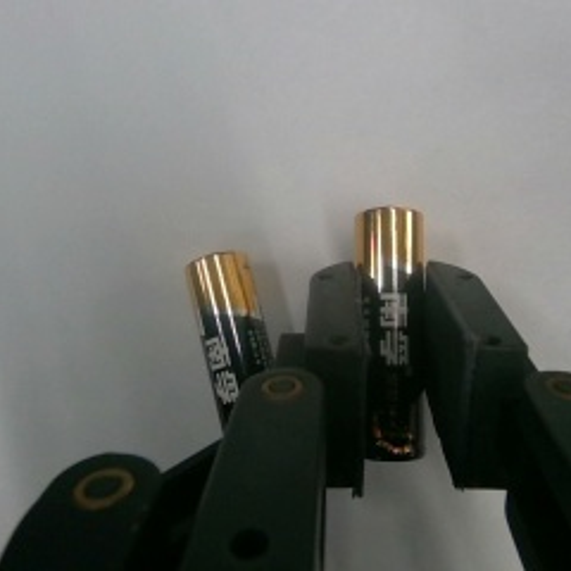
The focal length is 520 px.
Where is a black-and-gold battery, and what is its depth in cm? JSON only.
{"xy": [222, 284], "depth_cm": 11.1}
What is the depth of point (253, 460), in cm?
5.7
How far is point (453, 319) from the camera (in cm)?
7.9
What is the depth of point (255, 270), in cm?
12.2
